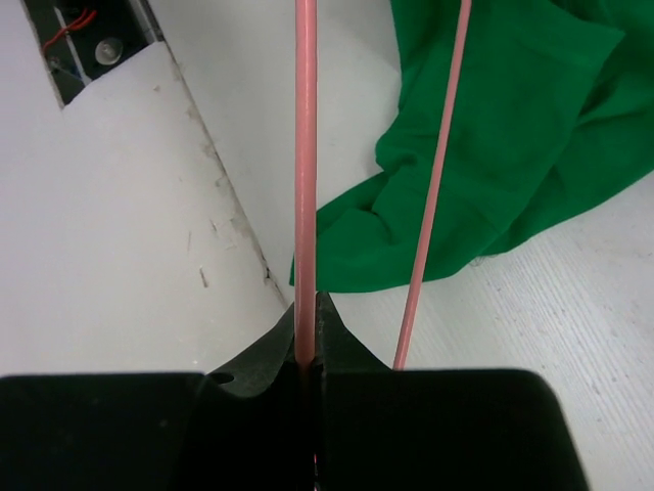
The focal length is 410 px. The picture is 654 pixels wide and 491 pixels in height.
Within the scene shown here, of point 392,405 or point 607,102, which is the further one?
point 607,102

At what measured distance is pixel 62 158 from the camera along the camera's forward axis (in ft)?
1.310

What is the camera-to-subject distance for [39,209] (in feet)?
1.305

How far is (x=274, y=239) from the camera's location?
34.4cm

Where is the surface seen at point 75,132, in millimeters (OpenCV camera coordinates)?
(-254, -116, 400)

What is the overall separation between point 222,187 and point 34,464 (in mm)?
343

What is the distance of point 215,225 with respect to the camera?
354 millimetres

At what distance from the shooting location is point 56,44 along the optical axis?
1.382 ft

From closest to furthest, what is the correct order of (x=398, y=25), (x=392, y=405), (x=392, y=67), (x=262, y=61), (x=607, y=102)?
(x=392, y=405)
(x=607, y=102)
(x=398, y=25)
(x=392, y=67)
(x=262, y=61)

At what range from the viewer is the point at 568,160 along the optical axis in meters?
0.284

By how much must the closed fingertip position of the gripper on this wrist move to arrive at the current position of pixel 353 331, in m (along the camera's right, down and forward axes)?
(0.024, 0.047, 0.171)

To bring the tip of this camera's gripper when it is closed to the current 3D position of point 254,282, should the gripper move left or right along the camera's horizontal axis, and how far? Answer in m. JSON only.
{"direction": "left", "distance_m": 0.057}

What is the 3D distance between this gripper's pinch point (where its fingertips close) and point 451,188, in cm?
17.0

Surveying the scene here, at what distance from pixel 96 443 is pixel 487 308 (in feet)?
1.002

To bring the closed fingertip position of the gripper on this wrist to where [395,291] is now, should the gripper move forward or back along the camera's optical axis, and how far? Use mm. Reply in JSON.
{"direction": "forward", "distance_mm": 168}

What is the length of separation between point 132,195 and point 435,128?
27.7 cm

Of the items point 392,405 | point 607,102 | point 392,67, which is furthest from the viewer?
point 392,67

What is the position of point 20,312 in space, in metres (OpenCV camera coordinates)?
(-0.299, 0.062, 0.387)

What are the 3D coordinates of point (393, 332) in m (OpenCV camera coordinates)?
(0.050, 0.066, 0.314)

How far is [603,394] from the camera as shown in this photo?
0.279 m

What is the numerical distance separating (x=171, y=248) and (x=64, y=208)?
0.128m

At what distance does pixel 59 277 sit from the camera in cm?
38.2

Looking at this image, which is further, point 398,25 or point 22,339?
point 22,339

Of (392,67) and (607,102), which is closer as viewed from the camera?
(607,102)

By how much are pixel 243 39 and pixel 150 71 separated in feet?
0.320

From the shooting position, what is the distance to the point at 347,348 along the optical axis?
0.303ft

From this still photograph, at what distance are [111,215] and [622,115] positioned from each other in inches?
16.69
